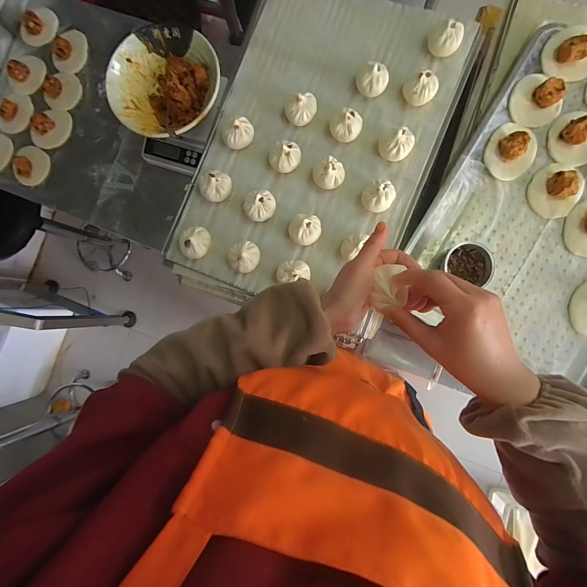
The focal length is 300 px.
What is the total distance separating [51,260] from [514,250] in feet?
5.174

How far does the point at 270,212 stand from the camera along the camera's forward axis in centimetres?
52.7

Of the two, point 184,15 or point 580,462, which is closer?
point 580,462

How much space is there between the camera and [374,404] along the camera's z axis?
10.91 inches

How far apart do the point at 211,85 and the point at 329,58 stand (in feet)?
0.744

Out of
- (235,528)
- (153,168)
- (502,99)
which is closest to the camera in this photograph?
(235,528)

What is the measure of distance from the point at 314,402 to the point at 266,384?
0.045 metres

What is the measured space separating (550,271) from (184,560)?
644 millimetres

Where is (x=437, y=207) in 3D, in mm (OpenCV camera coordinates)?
(251, -150, 525)

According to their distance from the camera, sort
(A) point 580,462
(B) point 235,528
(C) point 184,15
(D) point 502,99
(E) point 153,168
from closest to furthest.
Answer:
(B) point 235,528, (A) point 580,462, (D) point 502,99, (E) point 153,168, (C) point 184,15

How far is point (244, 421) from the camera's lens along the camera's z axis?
22.6 centimetres

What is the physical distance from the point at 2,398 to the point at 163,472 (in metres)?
1.307

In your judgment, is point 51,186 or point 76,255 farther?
point 76,255

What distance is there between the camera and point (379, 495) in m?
0.192

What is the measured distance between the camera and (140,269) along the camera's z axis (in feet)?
4.423

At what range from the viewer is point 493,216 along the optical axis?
529mm

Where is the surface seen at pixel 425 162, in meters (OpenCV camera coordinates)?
(0.231, -0.229, 0.529)

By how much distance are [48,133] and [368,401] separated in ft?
2.874

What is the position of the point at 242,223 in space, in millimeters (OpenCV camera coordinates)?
(-94, -129, 553)

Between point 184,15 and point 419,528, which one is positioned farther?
point 184,15

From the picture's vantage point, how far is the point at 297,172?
21.81 inches

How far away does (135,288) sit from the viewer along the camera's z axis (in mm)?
1356

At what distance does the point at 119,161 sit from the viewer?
68.5 cm
